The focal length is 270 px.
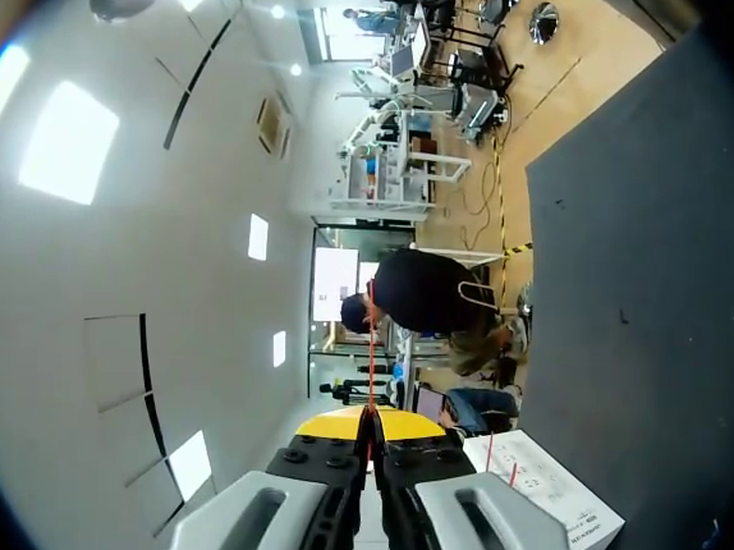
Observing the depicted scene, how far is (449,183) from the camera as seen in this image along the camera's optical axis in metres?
3.40

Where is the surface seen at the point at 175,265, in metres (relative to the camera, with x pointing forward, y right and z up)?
(1.881, -1.629, 0.108)

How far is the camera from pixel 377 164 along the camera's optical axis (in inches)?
171.53

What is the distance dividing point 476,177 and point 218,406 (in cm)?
375.2

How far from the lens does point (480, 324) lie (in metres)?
1.33

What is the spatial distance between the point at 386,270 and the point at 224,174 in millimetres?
2269

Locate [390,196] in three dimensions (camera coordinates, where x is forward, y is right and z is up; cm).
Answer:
(443.0, 39.6, 133.6)

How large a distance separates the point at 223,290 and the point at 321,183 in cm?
270.9

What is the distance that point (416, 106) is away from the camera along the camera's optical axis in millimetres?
2207

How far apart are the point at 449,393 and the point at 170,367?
2.21m

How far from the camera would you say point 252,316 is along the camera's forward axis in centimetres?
349.4

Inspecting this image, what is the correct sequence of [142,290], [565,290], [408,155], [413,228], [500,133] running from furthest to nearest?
[413,228] → [408,155] → [500,133] → [142,290] → [565,290]

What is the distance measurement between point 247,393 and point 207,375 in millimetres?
1060

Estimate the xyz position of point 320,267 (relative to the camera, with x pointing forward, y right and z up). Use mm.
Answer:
(2174, -379, 59)

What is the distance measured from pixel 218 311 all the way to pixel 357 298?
2024mm

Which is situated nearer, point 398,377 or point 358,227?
point 398,377

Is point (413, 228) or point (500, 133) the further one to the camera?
point (413, 228)

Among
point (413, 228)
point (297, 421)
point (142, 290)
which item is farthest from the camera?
point (413, 228)

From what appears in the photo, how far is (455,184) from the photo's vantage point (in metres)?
3.11

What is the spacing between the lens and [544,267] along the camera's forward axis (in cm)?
35.7

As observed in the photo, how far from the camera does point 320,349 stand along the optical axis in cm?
588.7

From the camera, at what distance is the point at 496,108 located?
5.692 feet

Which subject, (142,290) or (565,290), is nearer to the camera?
(565,290)
